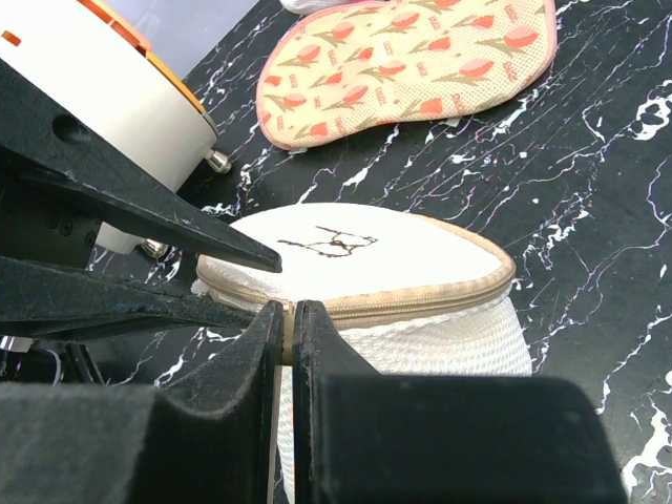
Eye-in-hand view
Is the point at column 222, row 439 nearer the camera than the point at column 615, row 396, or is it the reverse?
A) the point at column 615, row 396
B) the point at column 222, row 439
B
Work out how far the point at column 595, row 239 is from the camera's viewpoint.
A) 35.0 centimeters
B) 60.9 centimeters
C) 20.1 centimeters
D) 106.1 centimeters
A
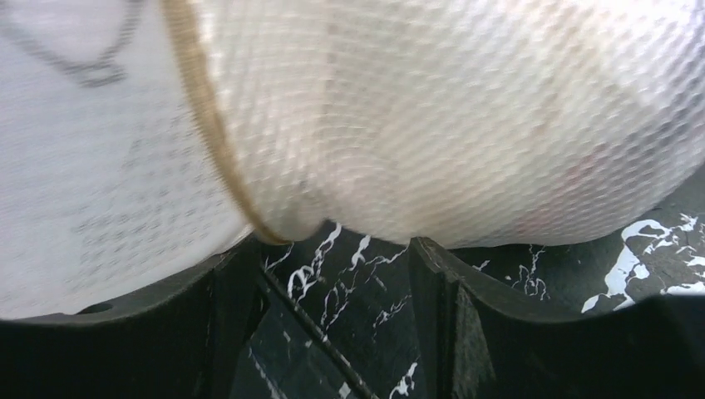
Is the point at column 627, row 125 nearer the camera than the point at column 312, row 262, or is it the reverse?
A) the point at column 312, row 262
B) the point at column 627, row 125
B
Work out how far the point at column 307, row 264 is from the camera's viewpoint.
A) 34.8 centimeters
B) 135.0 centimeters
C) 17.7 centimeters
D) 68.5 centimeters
A
